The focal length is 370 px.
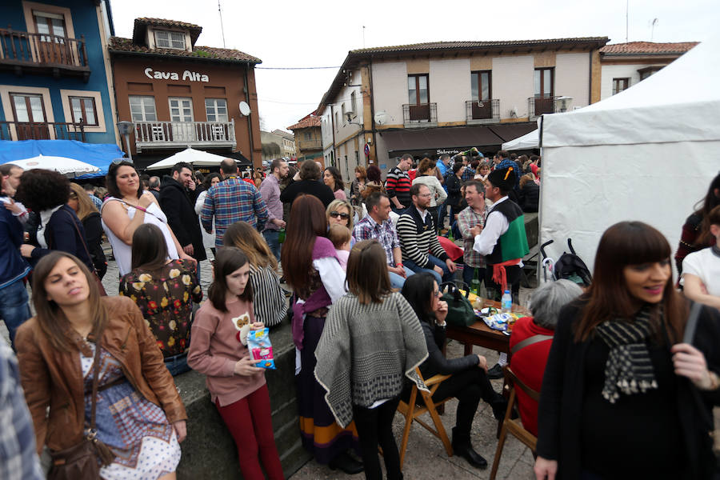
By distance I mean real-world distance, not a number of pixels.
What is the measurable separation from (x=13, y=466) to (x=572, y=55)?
25.7 metres

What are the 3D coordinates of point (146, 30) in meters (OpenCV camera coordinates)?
(-10.11, -9.88, 17.70)

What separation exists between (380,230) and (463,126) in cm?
1870

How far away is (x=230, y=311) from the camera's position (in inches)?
88.0

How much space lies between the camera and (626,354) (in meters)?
1.37

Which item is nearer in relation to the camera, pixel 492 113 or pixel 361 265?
pixel 361 265

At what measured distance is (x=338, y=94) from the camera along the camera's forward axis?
27.2 m

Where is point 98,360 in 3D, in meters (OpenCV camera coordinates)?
(-1.14, 0.53, 1.64)

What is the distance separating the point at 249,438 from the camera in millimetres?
2252

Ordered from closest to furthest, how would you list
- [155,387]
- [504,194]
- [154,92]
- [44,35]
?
[155,387] < [504,194] < [44,35] < [154,92]

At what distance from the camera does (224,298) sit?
2193 mm

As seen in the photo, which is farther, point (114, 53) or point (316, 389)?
point (114, 53)

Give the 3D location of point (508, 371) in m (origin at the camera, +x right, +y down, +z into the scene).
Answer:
(0.96, 0.85, 2.42)

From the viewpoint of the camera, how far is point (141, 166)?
1675 cm

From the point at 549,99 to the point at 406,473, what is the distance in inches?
908

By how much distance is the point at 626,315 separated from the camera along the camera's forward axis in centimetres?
141

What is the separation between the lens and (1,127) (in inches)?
544

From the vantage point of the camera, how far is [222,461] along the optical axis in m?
2.31

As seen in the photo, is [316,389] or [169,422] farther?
[316,389]

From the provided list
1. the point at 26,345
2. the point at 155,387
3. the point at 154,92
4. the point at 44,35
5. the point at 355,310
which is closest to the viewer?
the point at 26,345

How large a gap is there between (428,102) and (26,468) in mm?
21873

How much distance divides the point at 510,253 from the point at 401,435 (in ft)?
7.43

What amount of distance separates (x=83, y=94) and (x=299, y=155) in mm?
36004
